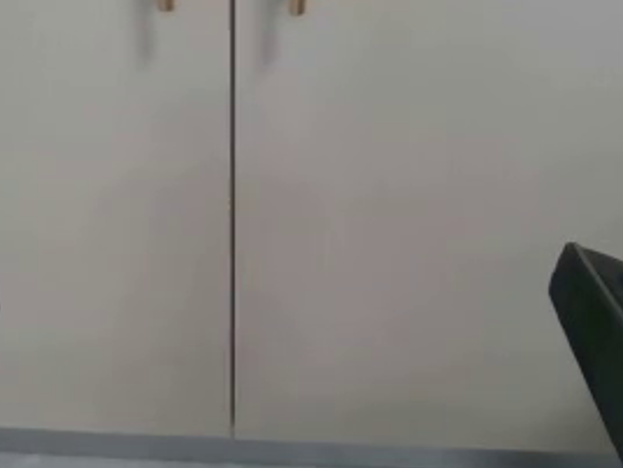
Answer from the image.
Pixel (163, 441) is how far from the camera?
82 cm.
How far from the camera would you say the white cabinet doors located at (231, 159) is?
55 cm.
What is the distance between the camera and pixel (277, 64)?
51 cm.
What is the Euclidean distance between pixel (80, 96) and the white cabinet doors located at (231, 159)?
11 cm.
